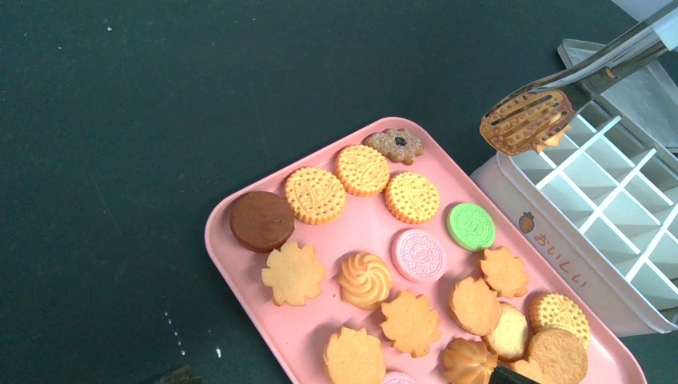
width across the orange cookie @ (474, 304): 0.04 m
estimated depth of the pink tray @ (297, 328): 0.23 m
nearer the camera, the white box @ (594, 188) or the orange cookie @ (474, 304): the orange cookie
